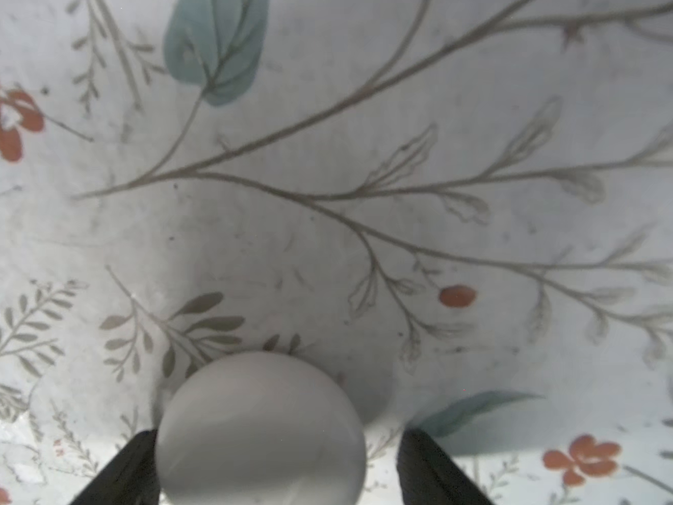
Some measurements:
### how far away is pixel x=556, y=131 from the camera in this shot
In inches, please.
2.8

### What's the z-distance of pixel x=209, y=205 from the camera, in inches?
2.7

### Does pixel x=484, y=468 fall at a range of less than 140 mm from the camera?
Yes.

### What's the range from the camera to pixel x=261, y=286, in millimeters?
77

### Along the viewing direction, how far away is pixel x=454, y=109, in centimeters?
6.8

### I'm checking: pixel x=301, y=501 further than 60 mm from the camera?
Yes.

